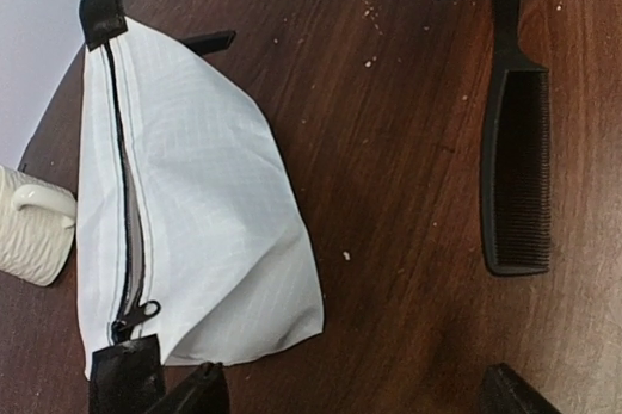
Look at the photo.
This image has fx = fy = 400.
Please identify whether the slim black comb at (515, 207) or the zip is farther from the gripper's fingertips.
The slim black comb
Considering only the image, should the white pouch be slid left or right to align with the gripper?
Right
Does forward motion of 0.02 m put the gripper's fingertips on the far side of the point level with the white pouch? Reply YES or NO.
NO
